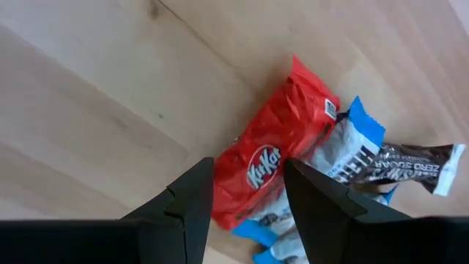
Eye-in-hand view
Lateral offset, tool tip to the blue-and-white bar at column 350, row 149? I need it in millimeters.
Right: 42 mm
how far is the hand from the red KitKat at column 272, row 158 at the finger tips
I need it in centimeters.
Approximately 1.0 cm
